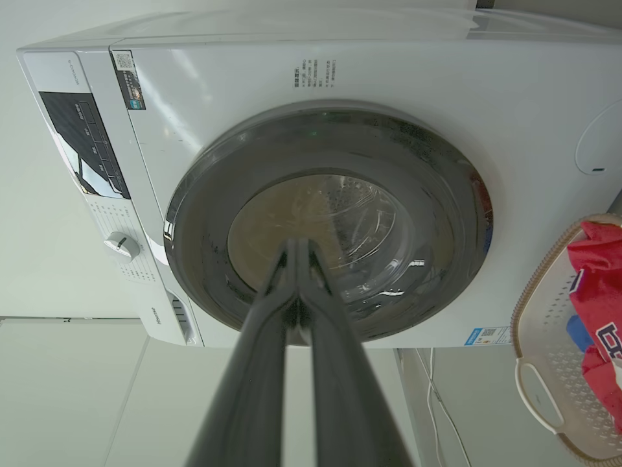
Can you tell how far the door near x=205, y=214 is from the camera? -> 0.442 m
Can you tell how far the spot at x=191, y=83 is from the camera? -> 0.363 m
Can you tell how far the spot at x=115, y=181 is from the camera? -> 0.450 m
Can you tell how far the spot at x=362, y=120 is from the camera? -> 0.352 m
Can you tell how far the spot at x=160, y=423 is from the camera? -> 1.107 m
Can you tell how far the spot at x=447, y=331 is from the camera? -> 0.708 m
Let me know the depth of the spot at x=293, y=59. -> 0.352 m
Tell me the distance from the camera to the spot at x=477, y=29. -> 0.422 m
